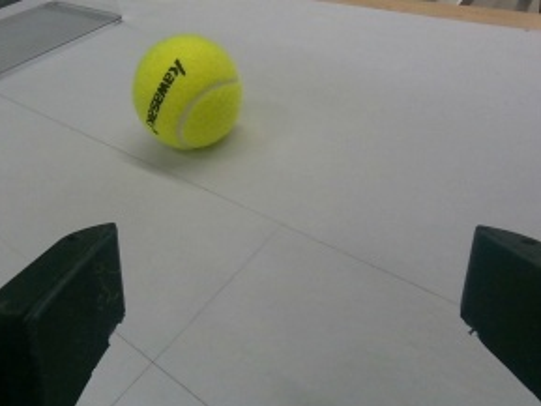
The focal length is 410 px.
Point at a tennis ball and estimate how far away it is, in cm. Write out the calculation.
Location: (186, 85)
Endpoints: (187, 36), (187, 148)
Span in the image = 148 - 36 = 112 px
Physical span ≈ 6.4 cm
Depth = focal length * physical span / span in the image = 410 * 6.4 / 112 = 23.4 cm
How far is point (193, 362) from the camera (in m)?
0.167
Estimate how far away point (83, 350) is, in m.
0.075
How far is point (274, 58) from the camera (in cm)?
35.2
